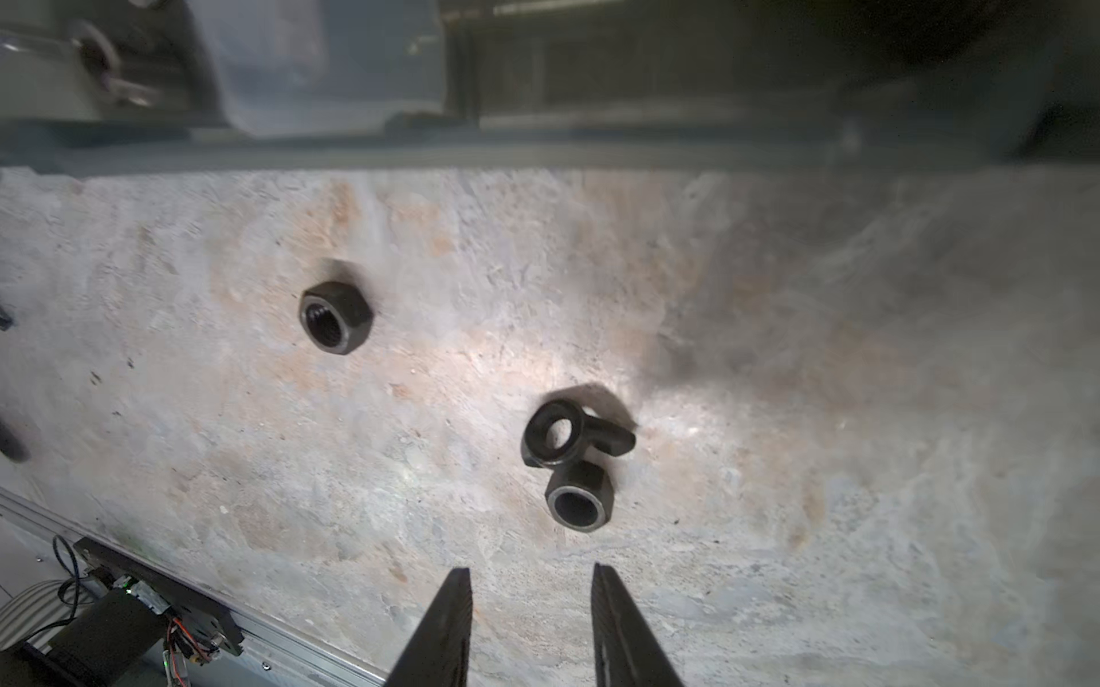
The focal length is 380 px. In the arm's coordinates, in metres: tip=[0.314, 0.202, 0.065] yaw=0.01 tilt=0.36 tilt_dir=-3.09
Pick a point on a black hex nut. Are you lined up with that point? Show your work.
Black hex nut: pixel (334, 318)
Where the gripper would land: (568, 479)
Gap right in the picture ≈ -0.087 m
Gap up in the picture ≈ 0.041 m
Picture right, in the arm's axes = (cos(yaw), sin(yaw)) = (cos(0.01), sin(0.01)) = (1.000, 0.010)
Picture up, in the arm's axes = (-sin(yaw), cos(yaw)) = (-0.010, 1.000)
Move = gap right · picture right + gap up · picture up = -0.087 · (1.000, 0.010) + 0.041 · (-0.010, 1.000) = (-0.087, 0.040) m
Goal = tip + move = (0.314, 0.202) + (-0.087, 0.040) = (0.227, 0.242) m
Distance to move = √((-0.087)² + 0.040²) = 0.096 m
Lined up (within 0.02 m)? 0.096 ≥ 0.02, so no
